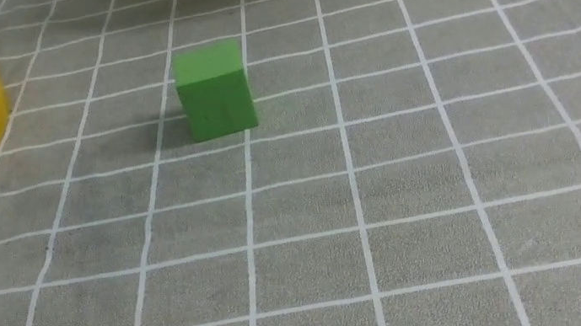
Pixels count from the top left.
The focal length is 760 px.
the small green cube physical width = 3.4 centimeters
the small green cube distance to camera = 37.8 centimeters
